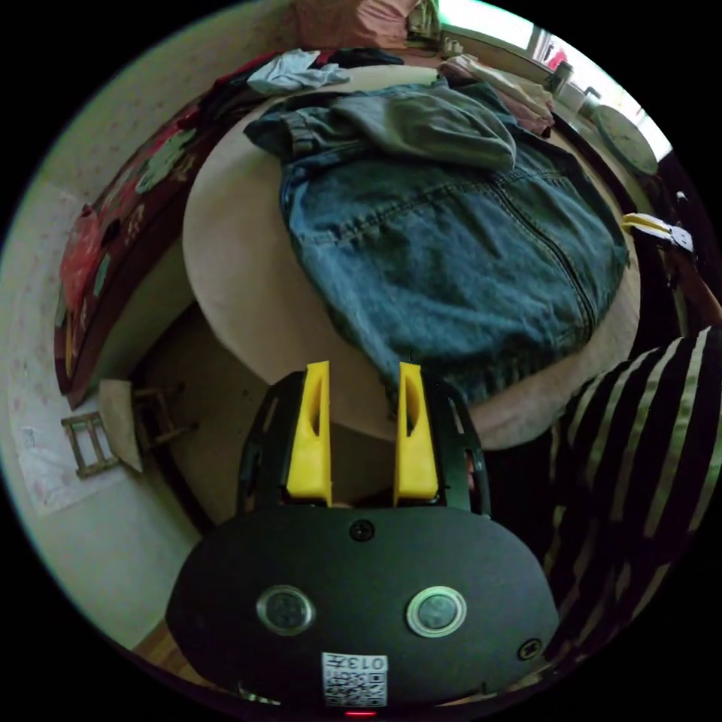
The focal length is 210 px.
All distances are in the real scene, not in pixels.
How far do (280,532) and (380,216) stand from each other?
10.24 inches

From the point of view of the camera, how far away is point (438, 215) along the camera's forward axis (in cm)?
19.7

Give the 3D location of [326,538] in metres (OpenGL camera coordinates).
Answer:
(-0.010, -0.044, -0.043)

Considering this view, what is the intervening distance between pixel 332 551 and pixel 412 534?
2.1 cm

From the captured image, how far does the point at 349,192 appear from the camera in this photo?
20.4 centimetres

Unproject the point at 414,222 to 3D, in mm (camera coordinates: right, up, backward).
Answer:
(56, 158, -195)

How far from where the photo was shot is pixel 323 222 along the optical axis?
20.1 centimetres

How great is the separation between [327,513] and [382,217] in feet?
0.824

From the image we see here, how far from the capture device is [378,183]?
20.0 cm

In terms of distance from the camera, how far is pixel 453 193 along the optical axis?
0.191 meters

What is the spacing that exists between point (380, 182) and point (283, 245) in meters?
0.143

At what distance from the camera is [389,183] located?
0.198 metres

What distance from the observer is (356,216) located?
0.198 m

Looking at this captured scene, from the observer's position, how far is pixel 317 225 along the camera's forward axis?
0.201 metres

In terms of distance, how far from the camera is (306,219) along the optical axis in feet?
0.664

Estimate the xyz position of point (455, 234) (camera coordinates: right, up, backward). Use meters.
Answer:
(0.103, 0.147, -0.194)
